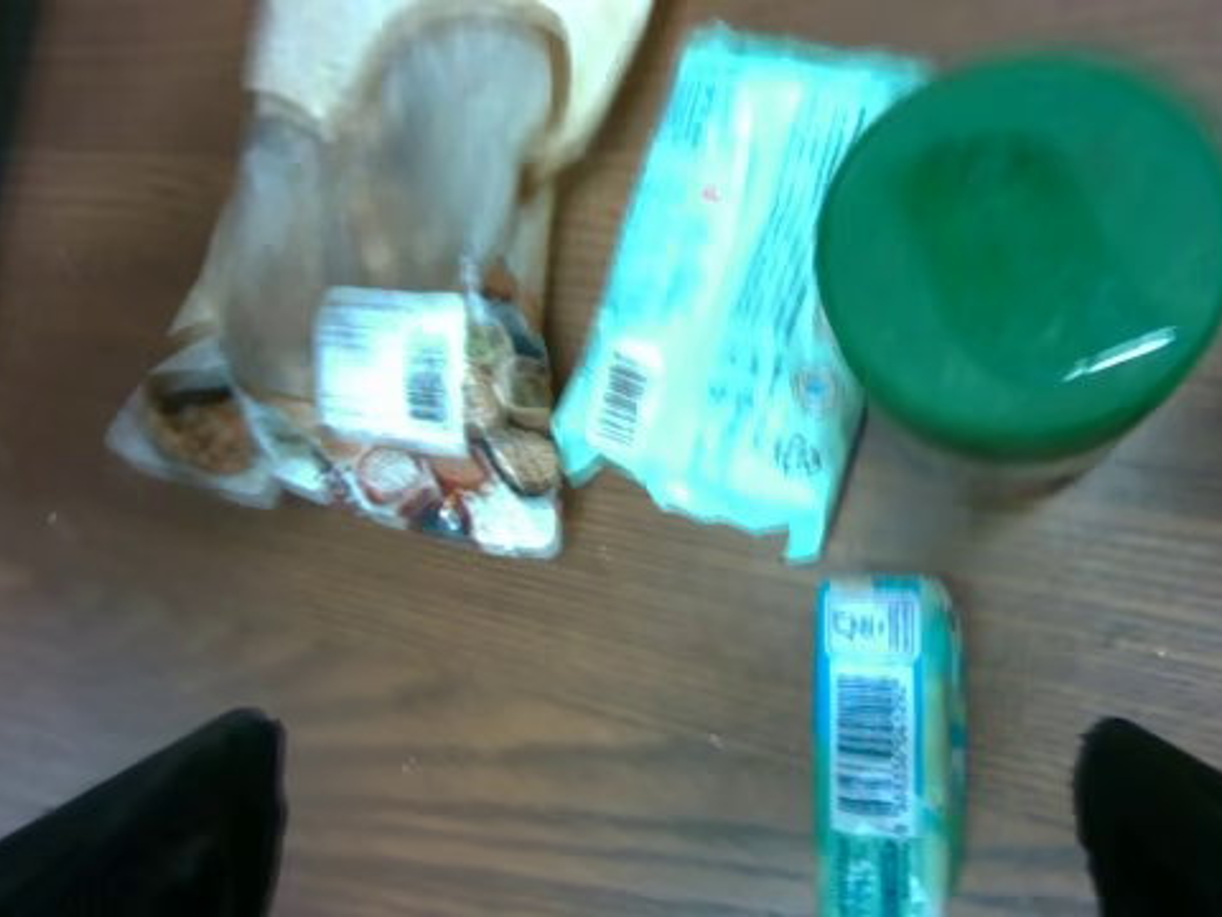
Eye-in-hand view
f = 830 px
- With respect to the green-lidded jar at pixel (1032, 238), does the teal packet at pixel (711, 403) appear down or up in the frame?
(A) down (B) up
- A
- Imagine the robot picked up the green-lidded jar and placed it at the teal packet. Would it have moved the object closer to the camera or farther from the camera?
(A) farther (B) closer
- A
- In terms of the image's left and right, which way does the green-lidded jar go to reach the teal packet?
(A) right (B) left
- B
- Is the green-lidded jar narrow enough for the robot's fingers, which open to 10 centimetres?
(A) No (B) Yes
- B
